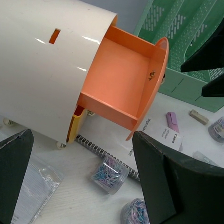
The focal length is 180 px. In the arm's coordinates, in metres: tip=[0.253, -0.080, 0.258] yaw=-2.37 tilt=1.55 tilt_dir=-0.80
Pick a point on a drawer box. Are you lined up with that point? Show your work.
Drawer box: pixel (31, 65)
Spot straight below the gripper: (54, 202)
Error right in the picture ≈ -0.062 m
Error up in the picture ≈ 0.107 m
Picture right, in the arm's axes = (cos(yaw), sin(yaw)) = (cos(-2.37), sin(-2.37)) = (-0.717, -0.697)
Picture up, in the arm's axes = (-sin(yaw), cos(yaw)) = (0.697, -0.717)
Move = error right * picture right + error up * picture up = -0.062 * (-0.717, -0.697) + 0.107 * (0.697, -0.717) = (0.119, -0.034) m
Goal = tip + move = (0.253, -0.080) + (0.119, -0.034) = (0.372, -0.114) m
Distance to move = sqrt(0.119^2 + (-0.034)^2) = 0.124 m
Lined up (within 0.02 m)? 0.124 >= 0.02, so no
